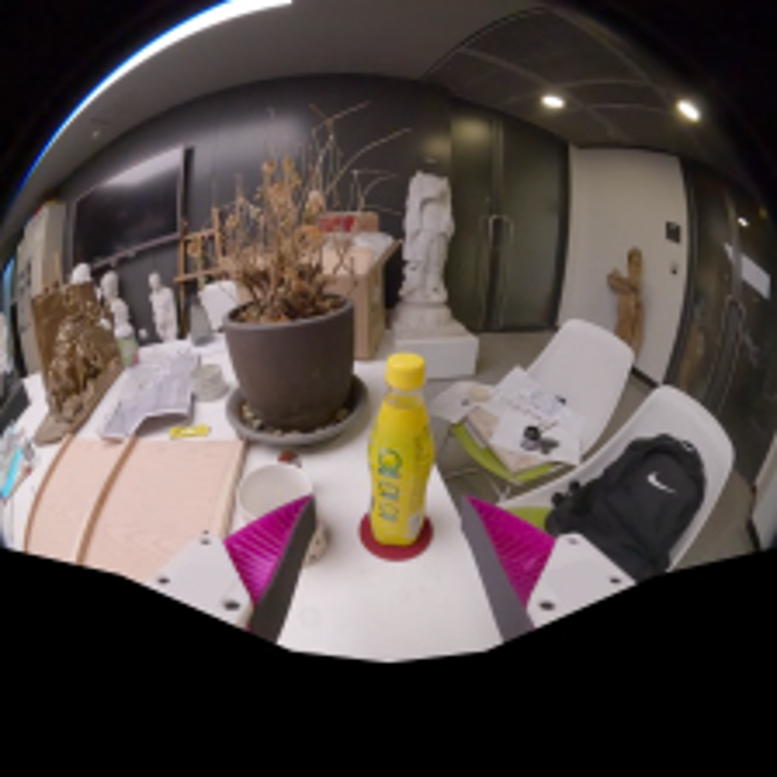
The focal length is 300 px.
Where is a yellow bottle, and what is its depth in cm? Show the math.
Position in the image: (400, 442)
Opposite edges: (369, 449), (431, 449)
Span in the image = 431 - 369 = 62 px
True span: about 5.4 cm
Depth = focal length * true span / span in the image = 300 * 5.4 / 62 = 26.1 cm
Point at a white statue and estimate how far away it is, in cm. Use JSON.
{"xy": [164, 317], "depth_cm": 192.1}
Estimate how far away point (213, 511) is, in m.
0.324
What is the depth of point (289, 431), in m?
0.494
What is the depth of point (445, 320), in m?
2.304
